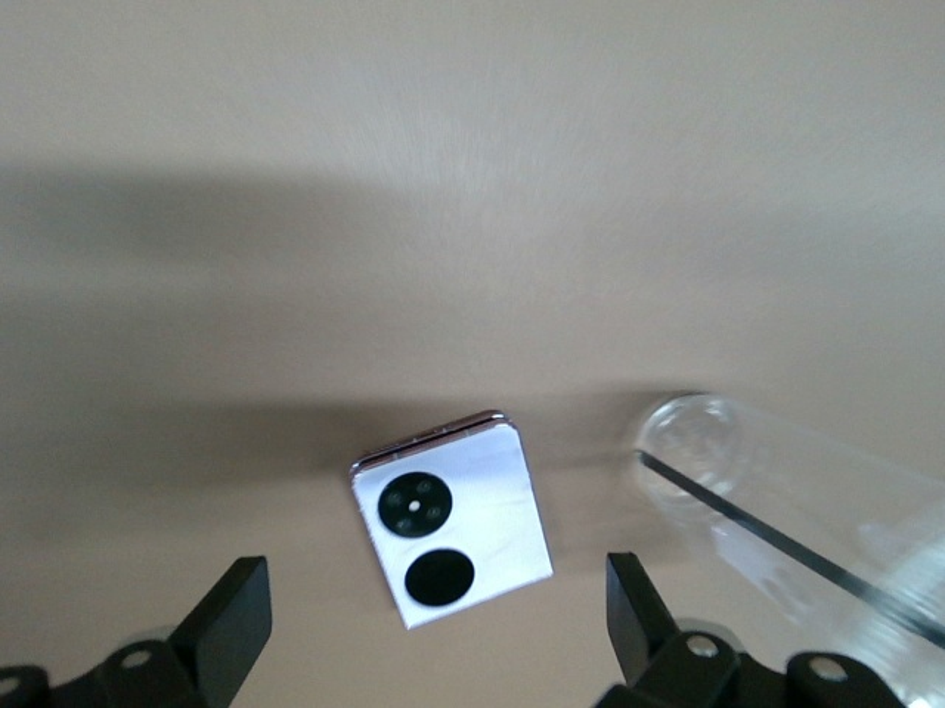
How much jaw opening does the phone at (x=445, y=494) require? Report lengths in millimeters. Around 73 mm.
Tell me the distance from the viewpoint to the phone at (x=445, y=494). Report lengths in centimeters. Around 24.7 cm.
